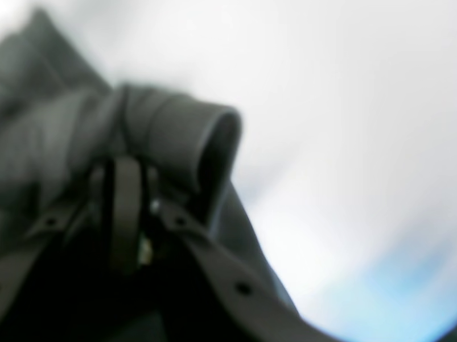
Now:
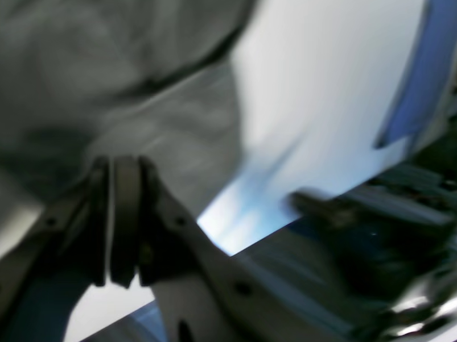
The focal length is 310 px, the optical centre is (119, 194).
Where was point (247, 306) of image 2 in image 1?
on the gripper
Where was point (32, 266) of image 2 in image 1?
on the gripper
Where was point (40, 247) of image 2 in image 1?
on the gripper
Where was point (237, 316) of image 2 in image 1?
on the gripper
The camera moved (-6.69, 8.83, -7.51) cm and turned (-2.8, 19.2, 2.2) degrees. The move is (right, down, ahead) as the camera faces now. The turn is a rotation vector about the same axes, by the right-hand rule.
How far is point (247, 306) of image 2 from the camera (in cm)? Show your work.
In image 1: it moves with the camera, so can't triangulate
Estimated depth ≈ 6.0 cm
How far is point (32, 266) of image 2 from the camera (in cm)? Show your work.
In image 1: it moves with the camera, so can't triangulate
Estimated depth ≈ 7.3 cm
